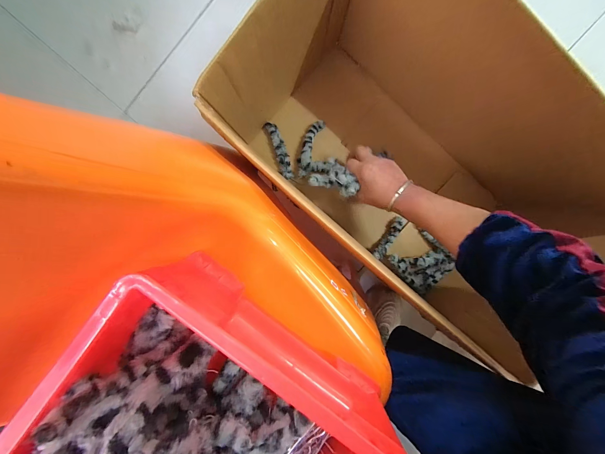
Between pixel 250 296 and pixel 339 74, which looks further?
pixel 339 74

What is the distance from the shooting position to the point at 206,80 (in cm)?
26.2

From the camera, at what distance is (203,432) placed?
0.592 ft

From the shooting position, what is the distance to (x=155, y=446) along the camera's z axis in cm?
16.6

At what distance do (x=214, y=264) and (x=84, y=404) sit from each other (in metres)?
0.130

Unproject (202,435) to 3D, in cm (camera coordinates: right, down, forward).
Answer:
(-7.0, 14.7, 17.9)

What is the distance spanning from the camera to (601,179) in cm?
34.3

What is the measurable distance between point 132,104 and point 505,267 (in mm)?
697

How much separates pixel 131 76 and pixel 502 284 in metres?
0.723

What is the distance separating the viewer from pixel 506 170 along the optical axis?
46.7cm

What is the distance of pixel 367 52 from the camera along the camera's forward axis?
0.482 meters

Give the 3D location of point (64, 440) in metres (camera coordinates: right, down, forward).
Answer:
(-0.141, 0.127, 0.151)

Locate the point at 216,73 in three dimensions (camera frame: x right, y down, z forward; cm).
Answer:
(-9.0, -16.1, 26.8)

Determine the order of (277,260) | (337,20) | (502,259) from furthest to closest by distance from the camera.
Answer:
(337,20) → (502,259) → (277,260)

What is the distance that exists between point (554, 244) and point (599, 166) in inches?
6.77

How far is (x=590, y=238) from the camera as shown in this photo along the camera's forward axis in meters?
0.393

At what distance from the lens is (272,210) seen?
28.8cm

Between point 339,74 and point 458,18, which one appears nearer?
point 458,18

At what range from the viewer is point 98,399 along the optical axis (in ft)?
0.562

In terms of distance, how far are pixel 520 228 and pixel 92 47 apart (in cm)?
80.0

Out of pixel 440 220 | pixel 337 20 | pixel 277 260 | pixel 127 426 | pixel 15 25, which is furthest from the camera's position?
pixel 15 25

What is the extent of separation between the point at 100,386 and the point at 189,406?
0.069 meters

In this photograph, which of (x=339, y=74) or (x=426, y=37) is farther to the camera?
(x=339, y=74)
